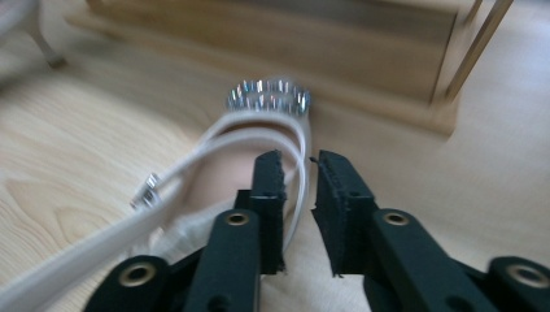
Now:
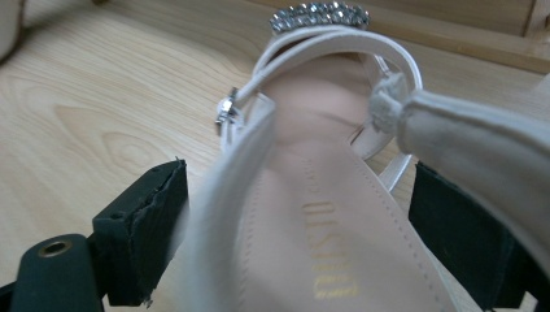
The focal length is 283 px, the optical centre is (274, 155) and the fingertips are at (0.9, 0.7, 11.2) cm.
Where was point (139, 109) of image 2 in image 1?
[92, 182]
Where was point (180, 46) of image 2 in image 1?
[135, 112]
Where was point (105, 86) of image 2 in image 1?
[60, 157]
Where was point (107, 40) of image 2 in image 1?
[63, 108]
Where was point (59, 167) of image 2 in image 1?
[7, 249]
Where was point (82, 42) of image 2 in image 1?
[38, 109]
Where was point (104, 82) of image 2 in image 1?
[59, 153]
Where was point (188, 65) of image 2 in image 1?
[141, 134]
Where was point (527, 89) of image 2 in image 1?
[432, 153]
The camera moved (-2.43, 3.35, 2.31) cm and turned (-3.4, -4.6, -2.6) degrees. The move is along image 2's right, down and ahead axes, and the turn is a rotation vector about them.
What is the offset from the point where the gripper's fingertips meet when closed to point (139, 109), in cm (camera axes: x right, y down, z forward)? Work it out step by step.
Same point in image 1: (92, 182)
Lens distortion: small
With the camera's turn undone = (92, 182) rotated by (3.4, 4.6, 2.6) degrees = (122, 157)
Shift in y = 157 - 109 = 48 px
Pixels from centre = 157 - 155 = 2 px
Depth = (focal length * move down - pixels from centre * move ahead) / shift = (283 * 3.35 - 2 * 2.31) / 48 = (948.05 - 4.62) / 48 = 943.43 / 48 = 19.7 cm
Right of the camera = (x - centre x) * depth / focal length = (139 - 274) * 19.7 / 283 = -9.4 cm
Down from the camera = (y - centre y) * depth / focal length = (109 - 155) * 19.7 / 283 = -3.2 cm
Offset = (right, down, depth) - fingertips = (-9.4, -3.2, 19.7) - (0.9, 0.7, 11.2) = (-10.3, -3.9, 8.5) cm
Between the fingers? no
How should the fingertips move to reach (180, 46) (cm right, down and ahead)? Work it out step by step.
Same point in image 1: (135, 112)
Lens distortion: small
With the camera's turn undone = (135, 112) rotated by (3.4, 4.6, 2.6) degrees = (163, 91)
Shift in y = 91 - 46 = 45 px
Pixels from centre = 91 - 155 = -64 px
Depth = (focal length * move down - pixels from centre * move ahead) / shift = (283 * 3.35 - (-64) * 2.31) / 45 = (948.05 - (-147.84)) / 45 = 1095.89 / 45 = 24.4 cm
Right of the camera = (x - centre x) * depth / focal length = (180 - 274) * 24.4 / 283 = -8.1 cm
Down from the camera = (y - centre y) * depth / focal length = (46 - 155) * 24.4 / 283 = -9.4 cm
Offset = (right, down, depth) - fingertips = (-8.1, -9.4, 24.4) - (0.9, 0.7, 11.2) = (-9.0, -10.1, 13.2) cm
Between the fingers? no
